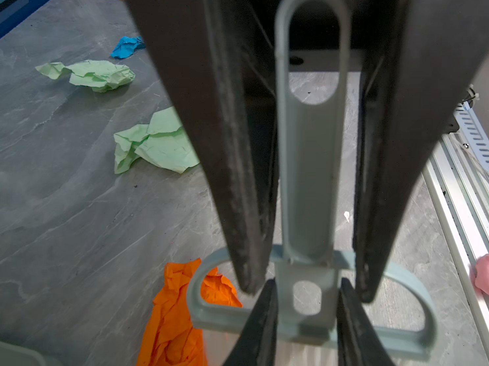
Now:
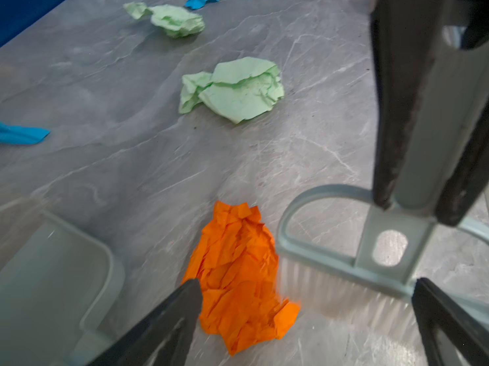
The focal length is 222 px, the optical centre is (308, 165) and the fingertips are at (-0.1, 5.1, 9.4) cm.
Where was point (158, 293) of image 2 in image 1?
out of view
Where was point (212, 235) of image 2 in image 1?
[165, 303]
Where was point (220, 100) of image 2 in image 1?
[160, 152]
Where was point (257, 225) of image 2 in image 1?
[215, 277]
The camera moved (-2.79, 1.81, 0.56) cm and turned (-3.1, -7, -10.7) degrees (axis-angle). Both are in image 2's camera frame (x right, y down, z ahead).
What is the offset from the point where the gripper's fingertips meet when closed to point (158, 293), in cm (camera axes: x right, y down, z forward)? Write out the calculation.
Match in image 1: out of view, so can't triangulate
Depth by eye ≈ 20.1 cm
Right of the camera ≈ -13.6 cm
Down from the camera ≈ 11.0 cm
From the fingertips = (right, down, depth) − fingertips = (-13.6, 11.0, 20.1) − (-0.1, 5.1, 9.4) = (-13.5, 5.9, 10.7) cm
If I closed now, would that point be between the fingertips? no
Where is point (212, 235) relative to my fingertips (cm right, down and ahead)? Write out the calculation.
Match in image 1: (165, 303)
Lens distortion: small
With the camera's turn undone = (165, 303) rotated by (3.1, 7, 10.7) degrees = (185, 255)
Shift in x = 185 − 212 = -27 px
Pixels from centre = 185 − 308 = -123 px
Depth = (focal length × move right − pixels from centre × move ahead) ÷ shift = (222 × (-2.79) − (-123) × 0.56) ÷ (-27) = (-619.38 − (-68.88)) ÷ (-27) = -550.5 ÷ (-27) = 20.4 cm
Right of the camera ≈ -8.8 cm
Down from the camera ≈ 6.1 cm
From the fingertips = (right, down, depth) − fingertips = (-8.8, 6.1, 20.4) − (-0.1, 5.1, 9.4) = (-8.7, 1.0, 11.0) cm
If I closed now, would that point be between the fingertips? no
